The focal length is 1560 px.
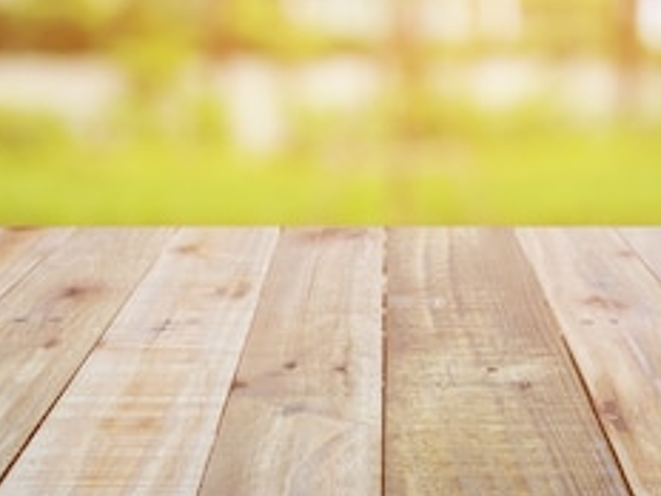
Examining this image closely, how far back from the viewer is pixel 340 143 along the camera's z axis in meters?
6.35

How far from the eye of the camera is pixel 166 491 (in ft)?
3.63

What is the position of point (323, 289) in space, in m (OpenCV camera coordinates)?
(-0.01, 0.05, 1.76)

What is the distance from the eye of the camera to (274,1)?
672cm

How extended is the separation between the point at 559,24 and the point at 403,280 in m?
4.86

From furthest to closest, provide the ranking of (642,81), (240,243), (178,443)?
(642,81), (240,243), (178,443)

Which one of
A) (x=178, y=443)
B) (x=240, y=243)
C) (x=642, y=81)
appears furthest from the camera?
(x=642, y=81)

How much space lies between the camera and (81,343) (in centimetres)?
153

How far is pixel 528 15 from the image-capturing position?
651 centimetres

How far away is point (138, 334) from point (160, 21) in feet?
17.2

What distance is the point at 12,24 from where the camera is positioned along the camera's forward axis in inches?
267

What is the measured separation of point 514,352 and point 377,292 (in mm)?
292

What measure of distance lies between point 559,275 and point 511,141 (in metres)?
4.49

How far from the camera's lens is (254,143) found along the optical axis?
643 centimetres

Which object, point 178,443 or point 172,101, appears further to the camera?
point 172,101

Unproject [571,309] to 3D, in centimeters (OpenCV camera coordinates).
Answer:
(25, 6, 165)

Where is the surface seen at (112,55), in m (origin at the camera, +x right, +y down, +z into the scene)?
(-0.94, -0.84, 6.76)

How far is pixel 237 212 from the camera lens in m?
5.93

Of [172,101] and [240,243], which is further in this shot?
[172,101]

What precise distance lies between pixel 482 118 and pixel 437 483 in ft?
17.4

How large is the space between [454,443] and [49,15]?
5.83 m

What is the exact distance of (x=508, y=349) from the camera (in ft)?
4.88
